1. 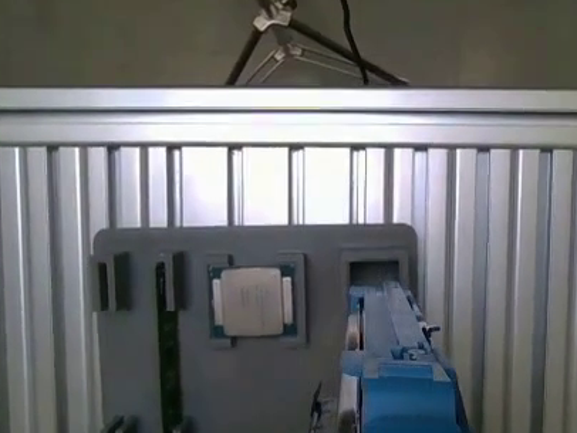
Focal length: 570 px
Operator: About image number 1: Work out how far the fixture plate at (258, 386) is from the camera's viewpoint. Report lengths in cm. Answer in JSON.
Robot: {"value_cm": 35.7}
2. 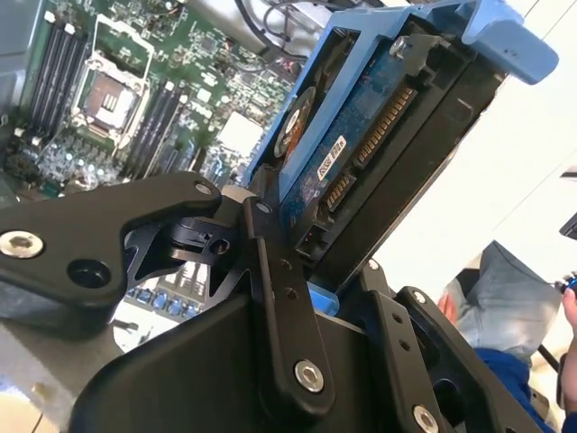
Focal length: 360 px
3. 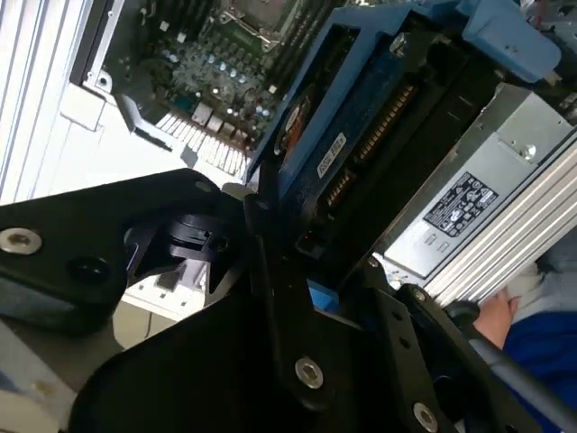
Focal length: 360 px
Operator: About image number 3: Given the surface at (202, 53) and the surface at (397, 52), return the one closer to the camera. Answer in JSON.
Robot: {"value": "surface at (397, 52)"}
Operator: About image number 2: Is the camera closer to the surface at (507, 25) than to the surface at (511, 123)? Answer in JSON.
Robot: {"value": true}
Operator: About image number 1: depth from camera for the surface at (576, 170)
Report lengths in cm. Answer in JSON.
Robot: {"value_cm": 34.8}
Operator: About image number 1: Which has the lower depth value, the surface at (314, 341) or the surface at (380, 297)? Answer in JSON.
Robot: {"value": "surface at (380, 297)"}
